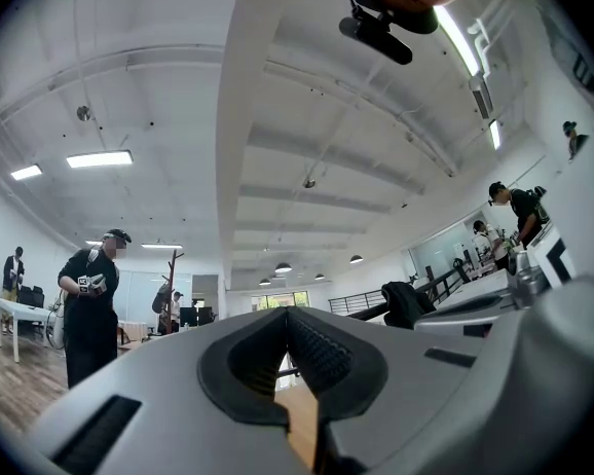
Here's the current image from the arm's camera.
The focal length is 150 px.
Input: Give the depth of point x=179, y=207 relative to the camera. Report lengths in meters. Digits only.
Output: 3.51
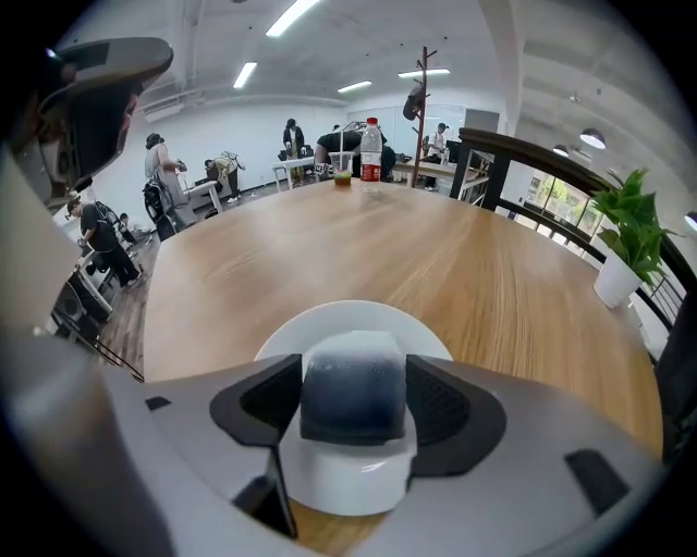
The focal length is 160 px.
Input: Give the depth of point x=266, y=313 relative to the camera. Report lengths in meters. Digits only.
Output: 0.17
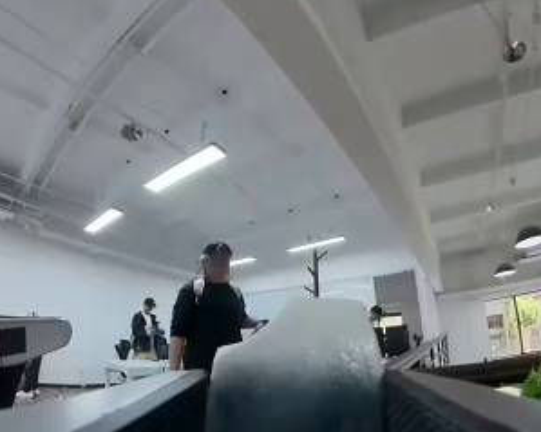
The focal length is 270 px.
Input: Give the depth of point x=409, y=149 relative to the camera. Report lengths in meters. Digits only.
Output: 3.90
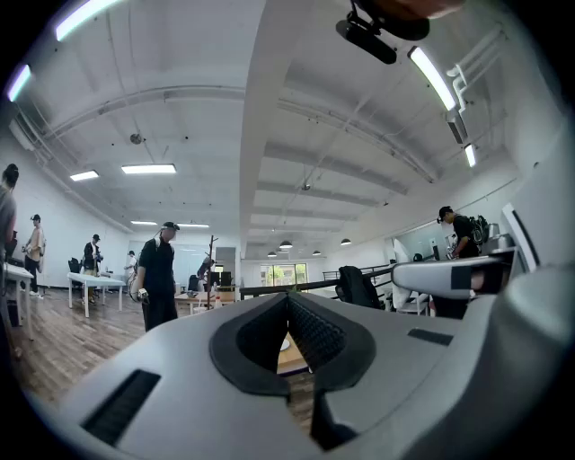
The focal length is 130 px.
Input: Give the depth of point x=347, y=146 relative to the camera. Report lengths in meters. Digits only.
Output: 2.78
